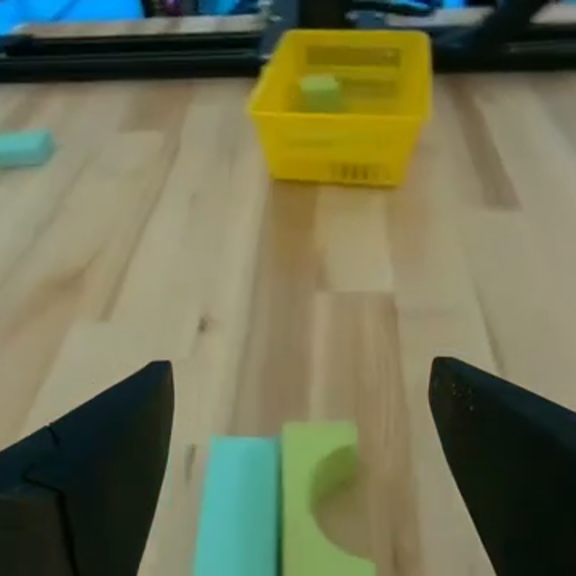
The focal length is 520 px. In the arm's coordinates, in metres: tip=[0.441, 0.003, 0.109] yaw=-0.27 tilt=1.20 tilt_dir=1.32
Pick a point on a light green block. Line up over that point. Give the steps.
Light green block: pixel (316, 487)
Going straight down, the gripper lands at: (299, 551)
Gap right in the image ≈ 0.007 m
Gap up in the image ≈ 0.024 m
Image right, in the arm's axes = (cos(yaw), sin(yaw)) = (cos(-0.27), sin(-0.27)) = (0.964, -0.267)
Image up, in the arm's axes = (-sin(yaw), cos(yaw)) = (0.267, 0.964)
Move = gap right × image right + gap up × image up = 0.007 × (0.964, -0.267) + 0.024 × (0.267, 0.964) = (0.013, 0.021) m
New position = tip + move = (0.441, 0.003) + (0.013, 0.021) = (0.454, 0.024) m
Distance to move = √(0.013² + 0.021²) = 0.025 m
Lined up already (within 0.02 m)? 0.025 ≥ 0.02, so no
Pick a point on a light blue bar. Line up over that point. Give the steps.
Light blue bar: pixel (236, 504)
Going straight down, the gripper lands at: (299, 551)
Gap right in the image ≈ -0.022 m
Gap up in the image ≈ 0.023 m
Image right, in the arm's axes = (cos(yaw), sin(yaw)) = (cos(-0.27), sin(-0.27)) = (0.964, -0.267)
Image up, in the arm's axes = (-sin(yaw), cos(yaw)) = (0.267, 0.964)
Move = gap right × image right + gap up × image up = -0.022 × (0.964, -0.267) + 0.023 × (0.267, 0.964) = (-0.015, 0.028) m
New position = tip + move = (0.441, 0.003) + (-0.015, 0.028) = (0.426, 0.031) m
Distance to move = √((-0.015)² + 0.028²) = 0.032 m
Lined up already (within 0.02 m)? 0.032 ≥ 0.02, so no
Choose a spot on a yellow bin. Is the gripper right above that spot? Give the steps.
Yellow bin: pixel (344, 80)
Going straight down, the gripper lands at: (299, 551)
Gap right in the image ≈ 0.064 m
Gap up in the image ≈ 0.382 m
Image right, in the arm's axes = (cos(yaw), sin(yaw)) = (cos(-0.27), sin(-0.27)) = (0.964, -0.267)
Image up, in the arm's axes = (-sin(yaw), cos(yaw)) = (0.267, 0.964)
Move = gap right × image right + gap up × image up = 0.064 × (0.964, -0.267) + 0.382 × (0.267, 0.964) = (0.164, 0.351) m
New position = tip + move = (0.441, 0.003) + (0.164, 0.351) = (0.605, 0.354) m
Distance to move = √(0.164² + 0.351²) = 0.387 m
Lined up (within 0.02 m)? 0.387 ≥ 0.02, so no
